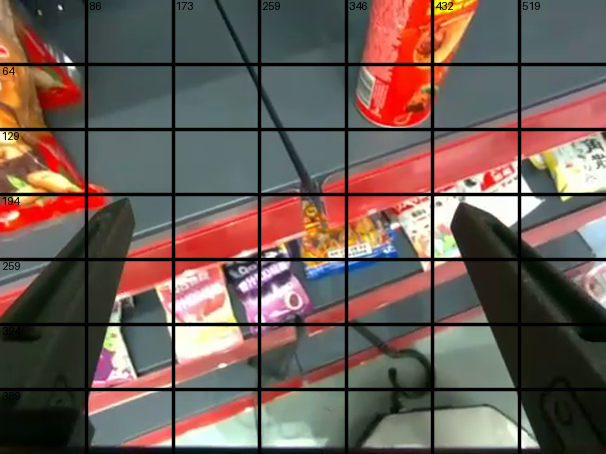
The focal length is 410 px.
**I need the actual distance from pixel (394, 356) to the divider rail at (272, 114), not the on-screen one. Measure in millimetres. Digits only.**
884

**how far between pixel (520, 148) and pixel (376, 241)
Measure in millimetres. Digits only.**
370

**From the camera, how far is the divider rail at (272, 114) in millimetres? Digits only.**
375

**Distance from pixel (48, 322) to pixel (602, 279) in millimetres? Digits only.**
1458

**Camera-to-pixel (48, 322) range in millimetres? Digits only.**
78

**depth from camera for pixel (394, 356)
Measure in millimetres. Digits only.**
1094

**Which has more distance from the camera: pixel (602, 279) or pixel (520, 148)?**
pixel (602, 279)

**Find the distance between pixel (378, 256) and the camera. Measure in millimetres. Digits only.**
729

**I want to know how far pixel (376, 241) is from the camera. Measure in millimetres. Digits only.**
732

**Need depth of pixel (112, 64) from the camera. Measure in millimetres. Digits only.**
394

